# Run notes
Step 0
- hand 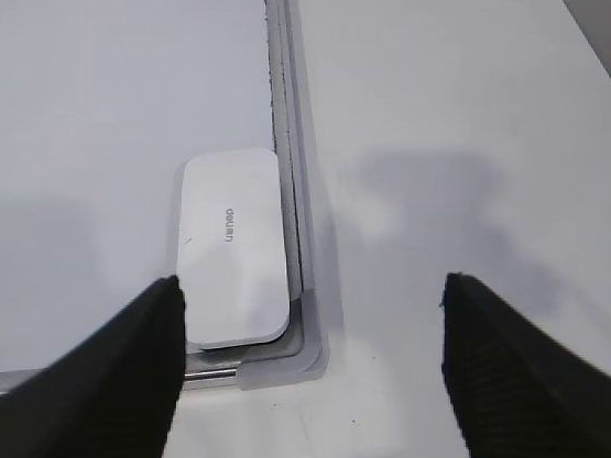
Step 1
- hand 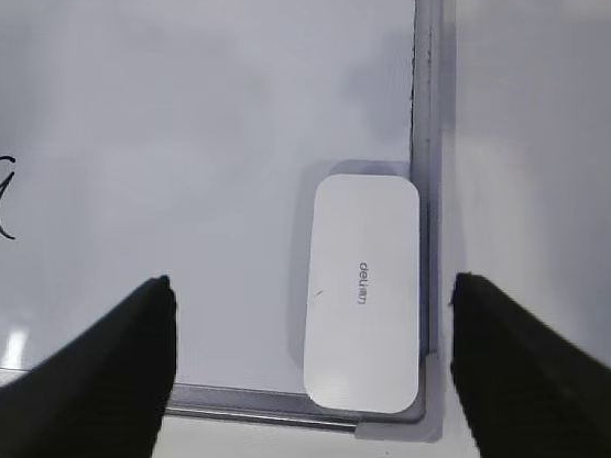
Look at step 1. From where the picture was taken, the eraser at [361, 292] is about 305 mm away.
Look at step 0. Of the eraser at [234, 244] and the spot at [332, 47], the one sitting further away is the spot at [332, 47].
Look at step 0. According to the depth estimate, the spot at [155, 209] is 370 mm from the camera.
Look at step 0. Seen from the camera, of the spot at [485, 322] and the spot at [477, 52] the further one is the spot at [477, 52].
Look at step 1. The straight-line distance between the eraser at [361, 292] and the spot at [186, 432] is 136 mm.
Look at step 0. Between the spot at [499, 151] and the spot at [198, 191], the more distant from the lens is the spot at [499, 151].
